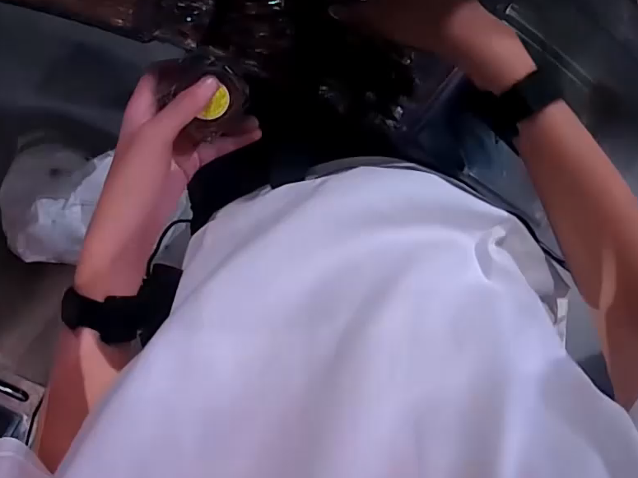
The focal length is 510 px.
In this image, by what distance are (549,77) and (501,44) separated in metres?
0.44

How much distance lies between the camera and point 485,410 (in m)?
0.22

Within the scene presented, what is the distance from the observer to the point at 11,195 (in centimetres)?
110.7

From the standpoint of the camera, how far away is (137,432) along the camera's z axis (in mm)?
211

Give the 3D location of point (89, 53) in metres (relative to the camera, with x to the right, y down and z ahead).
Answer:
(-0.616, -0.563, 1.278)

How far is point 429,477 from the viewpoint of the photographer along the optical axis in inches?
7.24

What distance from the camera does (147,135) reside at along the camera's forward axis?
0.32m

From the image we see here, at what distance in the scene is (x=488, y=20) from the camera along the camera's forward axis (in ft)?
1.07

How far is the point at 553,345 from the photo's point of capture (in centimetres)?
31.0

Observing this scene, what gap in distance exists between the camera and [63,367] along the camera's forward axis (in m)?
0.33

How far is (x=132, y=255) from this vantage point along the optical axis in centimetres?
34.3

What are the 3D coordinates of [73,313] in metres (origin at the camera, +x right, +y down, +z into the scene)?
(-0.175, 0.048, 0.331)

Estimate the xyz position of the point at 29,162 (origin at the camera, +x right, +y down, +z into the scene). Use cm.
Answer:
(-72.8, -23.3, 115.3)
